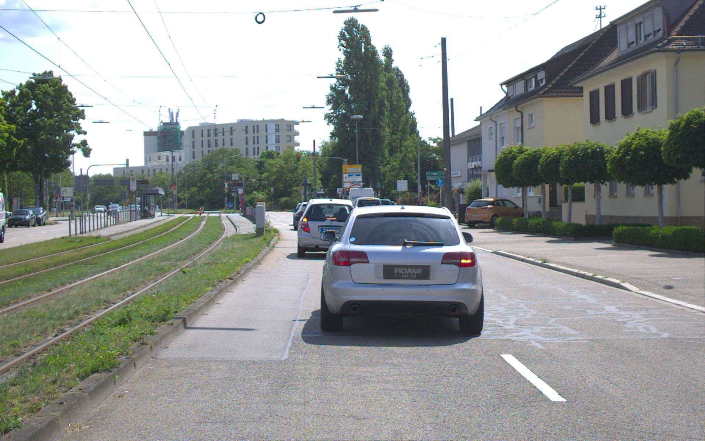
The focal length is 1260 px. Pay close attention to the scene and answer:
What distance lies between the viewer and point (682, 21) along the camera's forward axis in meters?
46.0

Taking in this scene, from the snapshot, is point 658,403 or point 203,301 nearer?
point 658,403

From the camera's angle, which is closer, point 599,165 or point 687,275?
point 687,275

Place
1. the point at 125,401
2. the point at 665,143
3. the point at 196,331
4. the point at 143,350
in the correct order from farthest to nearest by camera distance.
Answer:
1. the point at 665,143
2. the point at 196,331
3. the point at 143,350
4. the point at 125,401

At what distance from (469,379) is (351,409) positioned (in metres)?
2.02

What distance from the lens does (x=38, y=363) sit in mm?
11661

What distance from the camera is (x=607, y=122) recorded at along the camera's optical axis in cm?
5463

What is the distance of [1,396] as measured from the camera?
9242 mm

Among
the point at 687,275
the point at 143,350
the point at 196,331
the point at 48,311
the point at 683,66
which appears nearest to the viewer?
the point at 143,350

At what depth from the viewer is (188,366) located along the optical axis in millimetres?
11365

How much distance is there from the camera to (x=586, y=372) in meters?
11.2

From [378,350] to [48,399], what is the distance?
4.55m

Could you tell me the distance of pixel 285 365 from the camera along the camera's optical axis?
11.5 m

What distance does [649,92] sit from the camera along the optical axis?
48.5m

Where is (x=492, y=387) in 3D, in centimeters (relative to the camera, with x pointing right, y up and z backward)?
(116, -139, -1028)

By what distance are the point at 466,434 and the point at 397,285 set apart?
494cm

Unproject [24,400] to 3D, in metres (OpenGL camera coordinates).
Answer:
(-2.42, -1.36, -9.34)

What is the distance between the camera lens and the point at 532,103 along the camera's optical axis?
231 ft

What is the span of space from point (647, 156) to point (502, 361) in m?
26.2

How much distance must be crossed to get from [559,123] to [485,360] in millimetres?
54490

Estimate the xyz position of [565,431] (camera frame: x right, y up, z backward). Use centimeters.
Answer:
(144, -143, -843)

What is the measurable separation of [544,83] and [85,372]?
210 ft

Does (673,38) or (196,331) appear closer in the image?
(196,331)
